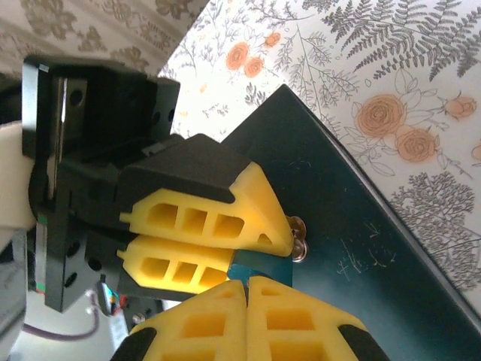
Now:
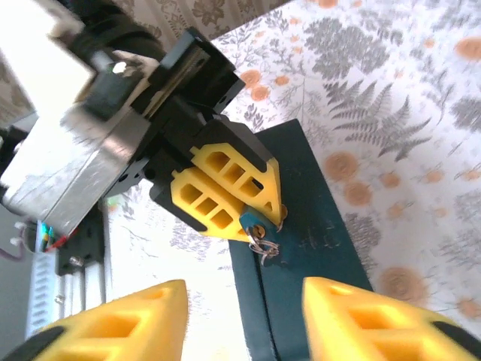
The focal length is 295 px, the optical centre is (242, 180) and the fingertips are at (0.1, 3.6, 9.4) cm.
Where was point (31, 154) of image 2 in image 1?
out of view
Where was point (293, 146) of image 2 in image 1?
[289, 127]
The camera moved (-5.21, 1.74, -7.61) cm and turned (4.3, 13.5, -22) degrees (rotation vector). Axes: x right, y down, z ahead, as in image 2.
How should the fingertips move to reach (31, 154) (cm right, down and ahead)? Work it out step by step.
Same point in image 1: out of view, so can't triangulate
Depth ≈ 10.2 cm
Right of the camera = (x - centre x) * depth / focal length = (31 - 242) * 10.2 / 295 = -7.3 cm
Down from the camera = (y - centre y) * depth / focal length = (154 - 180) * 10.2 / 295 = -0.9 cm
Offset = (right, down, depth) - fingertips = (-7.3, -0.9, 10.2) - (0.1, 3.6, 9.4) = (-7.4, -4.5, 0.8) cm
Between the fingers? no
